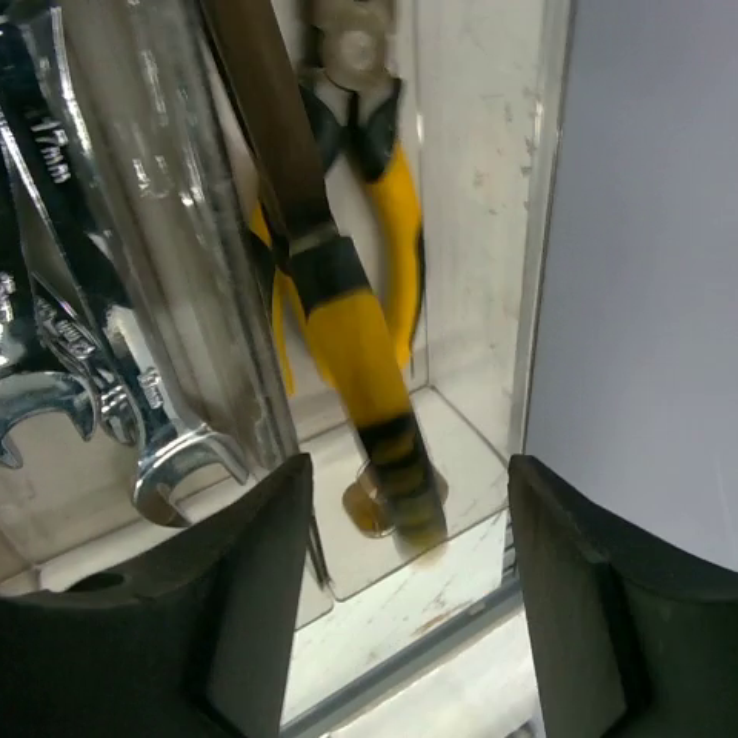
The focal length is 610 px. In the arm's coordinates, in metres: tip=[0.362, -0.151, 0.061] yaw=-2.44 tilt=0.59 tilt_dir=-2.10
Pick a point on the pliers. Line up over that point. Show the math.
Pliers: pixel (349, 88)
Where the gripper would land: (408, 468)
Error right in the picture ≈ 0.024 m, ignoring height (the point only appears left of the landing spot because of the viewpoint)
Error up in the picture ≈ 0.072 m
Picture right, in the arm's axes = (cos(yaw), sin(yaw)) = (cos(-2.44), sin(-2.44)) = (-0.764, -0.645)
Picture up, in the arm's axes = (-sin(yaw), cos(yaw)) = (0.645, -0.764)
Move = error right × picture right + error up × picture up = 0.024 × (-0.764, -0.645) + 0.072 × (0.645, -0.764) = (0.028, -0.070) m
Target = tip + move = (0.362, -0.151) + (0.028, -0.070) = (0.390, -0.221) m
Length of the move = √(0.028² + (-0.070)²) = 0.075 m
Lined up before moving (within 0.02 m)? 0.075 ≥ 0.02, so no
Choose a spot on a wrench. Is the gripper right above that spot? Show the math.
Wrench: pixel (179, 445)
Where the gripper would land: (408, 468)
Error right in the picture ≈ -0.043 m
Error up in the picture ≈ -0.029 m, ignoring height (the point only appears above the landing spot because of the viewpoint)
Picture right, in the arm's axes = (cos(yaw), sin(yaw)) = (cos(-2.44), sin(-2.44)) = (-0.764, -0.645)
Picture up, in the arm's axes = (-sin(yaw), cos(yaw)) = (0.645, -0.764)
Move = error right × picture right + error up × picture up = -0.043 × (-0.764, -0.645) + (-0.029) × (0.645, -0.764) = (0.014, 0.050) m
Target = tip + move = (0.362, -0.151) + (0.014, 0.050) = (0.376, -0.101) m
Length of the move = √(0.014² + 0.050²) = 0.052 m
Lined up (within 0.02 m)? 0.052 ≥ 0.02, so no
